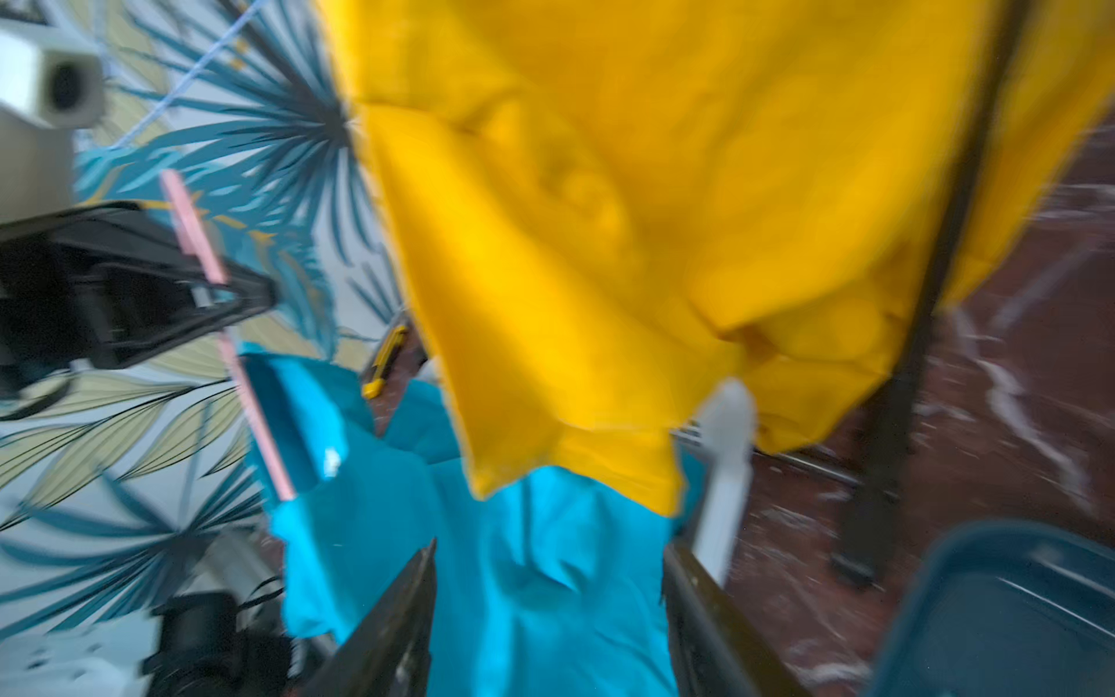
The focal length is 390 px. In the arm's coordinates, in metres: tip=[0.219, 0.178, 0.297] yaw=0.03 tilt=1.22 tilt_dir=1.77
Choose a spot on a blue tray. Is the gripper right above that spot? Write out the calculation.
Blue tray: pixel (1004, 628)
Going straight down, the gripper lands at: (712, 666)
Gap right in the image: about 0.175 m
Gap up in the image: about 0.013 m
Image right, in the arm's axes = (cos(yaw), sin(yaw)) = (cos(0.03), sin(0.03)) = (1.000, 0.030)
Image up, in the arm's axes = (-sin(yaw), cos(yaw)) = (-0.030, 1.000)
Move = gap right * image right + gap up * image up = 0.175 * (1.000, 0.030) + 0.013 * (-0.030, 1.000) = (0.175, 0.018) m
New position = tip + move = (0.219, 0.178) + (0.175, 0.018) = (0.394, 0.196) m
Distance to move = sqrt(0.175^2 + 0.018^2) = 0.176 m
Lined up (within 0.02 m)? 0.176 >= 0.02, so no
